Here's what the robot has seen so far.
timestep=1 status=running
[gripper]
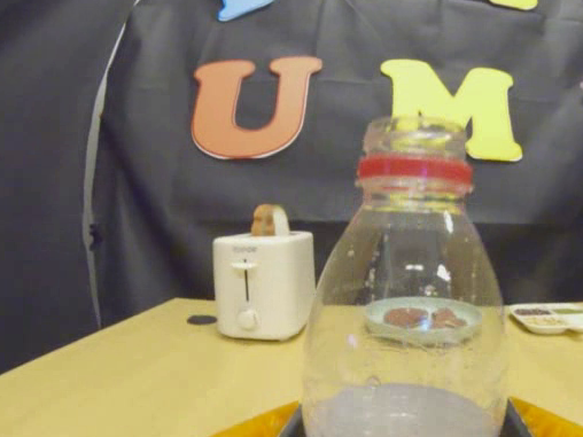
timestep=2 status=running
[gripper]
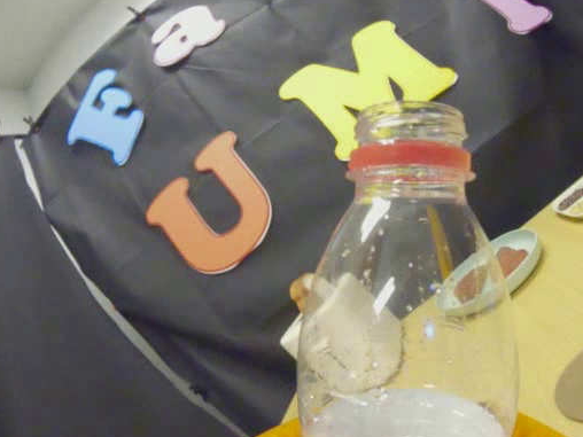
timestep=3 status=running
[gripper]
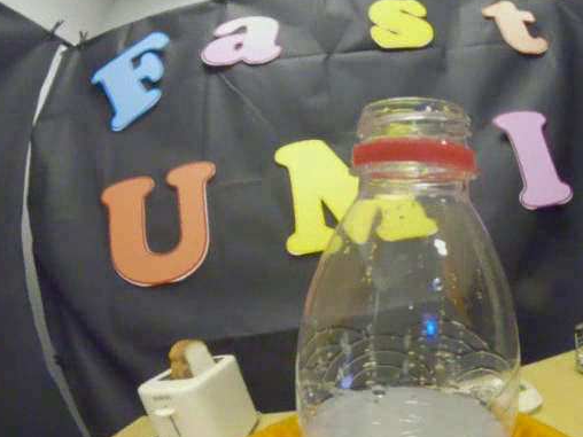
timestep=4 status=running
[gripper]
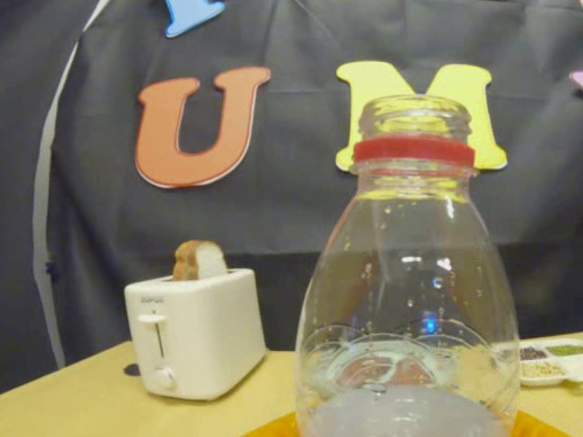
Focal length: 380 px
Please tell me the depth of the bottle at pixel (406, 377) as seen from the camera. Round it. 3 inches
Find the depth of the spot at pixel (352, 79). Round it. 29 inches
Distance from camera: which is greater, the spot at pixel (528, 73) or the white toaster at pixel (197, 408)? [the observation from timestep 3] the spot at pixel (528, 73)
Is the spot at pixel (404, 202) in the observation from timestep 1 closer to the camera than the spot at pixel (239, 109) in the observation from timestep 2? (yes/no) yes
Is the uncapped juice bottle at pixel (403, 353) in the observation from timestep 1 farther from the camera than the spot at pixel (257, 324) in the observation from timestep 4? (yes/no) no
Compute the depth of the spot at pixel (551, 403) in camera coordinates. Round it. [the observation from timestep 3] 15 inches
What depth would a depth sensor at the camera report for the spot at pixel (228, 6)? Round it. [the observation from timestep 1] 36 inches
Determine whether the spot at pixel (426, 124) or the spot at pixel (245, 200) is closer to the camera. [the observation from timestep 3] the spot at pixel (426, 124)
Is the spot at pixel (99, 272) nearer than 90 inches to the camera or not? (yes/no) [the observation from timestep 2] yes
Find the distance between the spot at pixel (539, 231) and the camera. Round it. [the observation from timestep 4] 24 inches
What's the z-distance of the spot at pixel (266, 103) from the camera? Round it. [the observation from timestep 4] 29 inches
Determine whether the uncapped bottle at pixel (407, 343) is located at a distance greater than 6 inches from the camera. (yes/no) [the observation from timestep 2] no
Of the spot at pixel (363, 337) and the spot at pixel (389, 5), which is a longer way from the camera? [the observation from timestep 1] the spot at pixel (389, 5)
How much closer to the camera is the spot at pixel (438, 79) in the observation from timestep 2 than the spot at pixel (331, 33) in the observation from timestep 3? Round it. 8 inches
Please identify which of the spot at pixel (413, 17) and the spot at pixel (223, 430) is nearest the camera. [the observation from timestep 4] the spot at pixel (223, 430)
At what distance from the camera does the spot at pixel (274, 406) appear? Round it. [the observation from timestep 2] 33 inches
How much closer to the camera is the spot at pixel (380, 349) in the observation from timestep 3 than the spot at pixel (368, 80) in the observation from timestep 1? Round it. 29 inches
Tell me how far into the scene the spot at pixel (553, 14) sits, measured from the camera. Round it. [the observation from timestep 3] 35 inches
